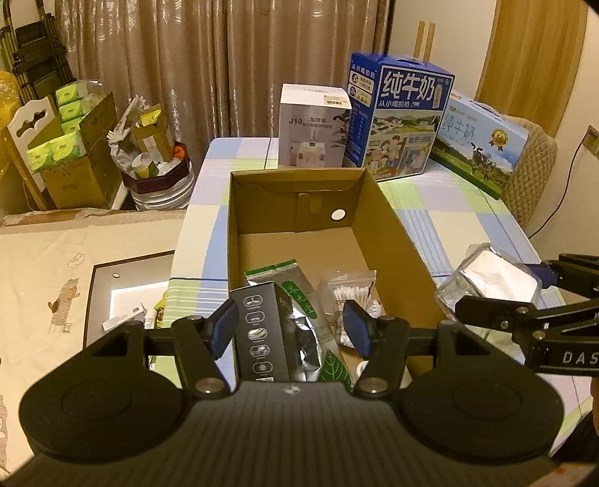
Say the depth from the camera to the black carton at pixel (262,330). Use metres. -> Roughly 0.231 metres.
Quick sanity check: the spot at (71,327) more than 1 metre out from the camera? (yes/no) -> No.
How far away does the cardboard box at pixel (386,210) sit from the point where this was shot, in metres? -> Roughly 0.374 metres.
